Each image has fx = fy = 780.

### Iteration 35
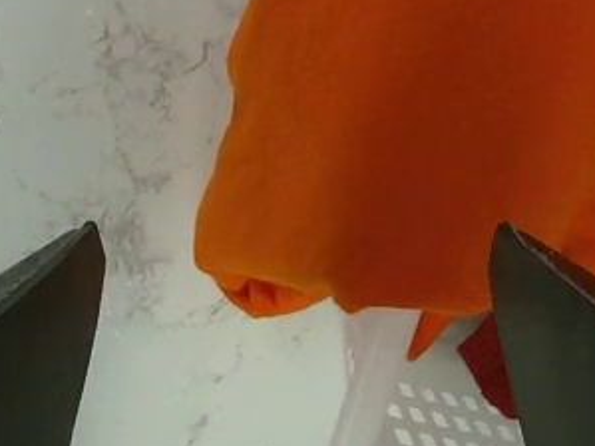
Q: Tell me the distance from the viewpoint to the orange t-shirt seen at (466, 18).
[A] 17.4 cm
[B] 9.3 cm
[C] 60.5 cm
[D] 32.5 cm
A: [A]

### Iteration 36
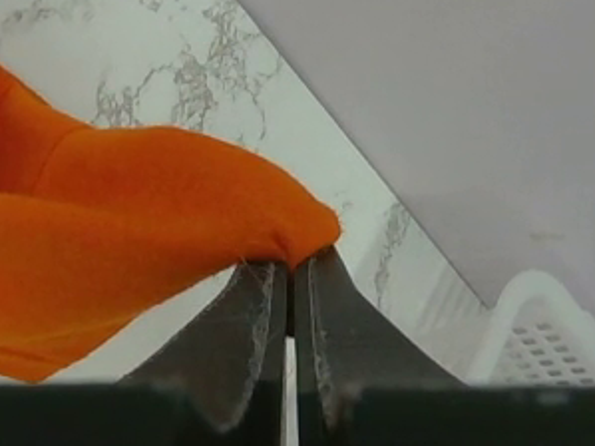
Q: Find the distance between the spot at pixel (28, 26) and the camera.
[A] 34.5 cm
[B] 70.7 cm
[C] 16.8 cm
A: [A]
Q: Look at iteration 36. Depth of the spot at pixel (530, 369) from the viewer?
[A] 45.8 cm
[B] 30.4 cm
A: [A]
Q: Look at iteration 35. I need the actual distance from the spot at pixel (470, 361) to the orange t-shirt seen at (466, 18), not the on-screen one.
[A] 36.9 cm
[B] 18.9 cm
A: [B]
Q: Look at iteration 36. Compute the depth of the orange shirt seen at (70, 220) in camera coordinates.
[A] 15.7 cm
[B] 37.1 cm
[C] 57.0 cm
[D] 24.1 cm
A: [A]
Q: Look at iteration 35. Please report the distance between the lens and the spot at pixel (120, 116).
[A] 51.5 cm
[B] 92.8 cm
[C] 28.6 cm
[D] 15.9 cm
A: [C]
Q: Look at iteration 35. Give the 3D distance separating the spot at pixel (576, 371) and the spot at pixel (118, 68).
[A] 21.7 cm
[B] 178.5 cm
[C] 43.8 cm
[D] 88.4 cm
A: [A]
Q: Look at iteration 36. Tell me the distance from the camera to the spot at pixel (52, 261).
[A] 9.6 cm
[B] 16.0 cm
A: [B]
